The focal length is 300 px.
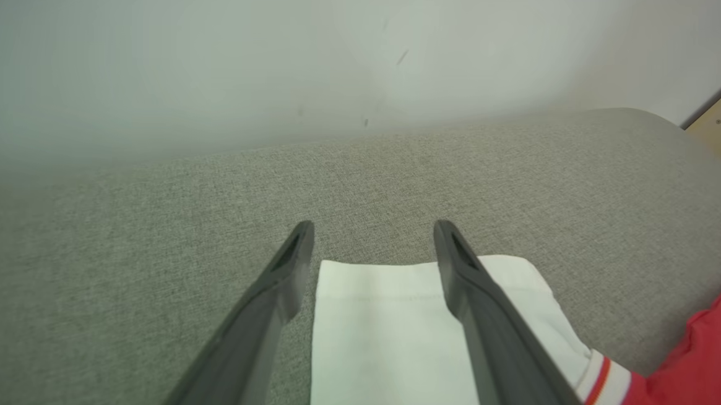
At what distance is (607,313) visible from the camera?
0.563 feet

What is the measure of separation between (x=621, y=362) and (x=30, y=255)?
0.949ft

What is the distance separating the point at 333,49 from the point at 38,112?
0.257 m

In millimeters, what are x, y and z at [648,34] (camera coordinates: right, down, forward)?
(512, -299, 496)

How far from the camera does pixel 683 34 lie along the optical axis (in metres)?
0.537

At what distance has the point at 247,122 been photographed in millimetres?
325

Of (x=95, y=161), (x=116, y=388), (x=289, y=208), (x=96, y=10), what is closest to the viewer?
(x=116, y=388)

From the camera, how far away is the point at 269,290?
0.253 feet

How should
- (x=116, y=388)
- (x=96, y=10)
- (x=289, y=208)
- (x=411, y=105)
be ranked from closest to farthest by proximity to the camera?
(x=116, y=388) < (x=289, y=208) < (x=96, y=10) < (x=411, y=105)

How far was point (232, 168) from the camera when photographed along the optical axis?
193 millimetres

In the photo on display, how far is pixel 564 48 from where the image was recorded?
0.443m

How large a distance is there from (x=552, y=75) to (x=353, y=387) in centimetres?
55.9

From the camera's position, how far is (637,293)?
18.8 cm

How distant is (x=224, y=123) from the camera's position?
12.38 inches

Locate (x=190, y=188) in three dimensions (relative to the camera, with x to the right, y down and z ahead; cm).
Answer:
(-9.7, -0.8, 17.4)

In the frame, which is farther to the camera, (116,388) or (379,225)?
(379,225)

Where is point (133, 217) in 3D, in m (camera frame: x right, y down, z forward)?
(-0.114, 0.007, 0.152)

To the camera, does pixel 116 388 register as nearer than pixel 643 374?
Yes

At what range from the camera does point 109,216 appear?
0.150 m

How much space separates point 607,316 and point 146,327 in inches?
9.22

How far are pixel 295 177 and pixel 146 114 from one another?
0.184 metres

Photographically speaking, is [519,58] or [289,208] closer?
[289,208]
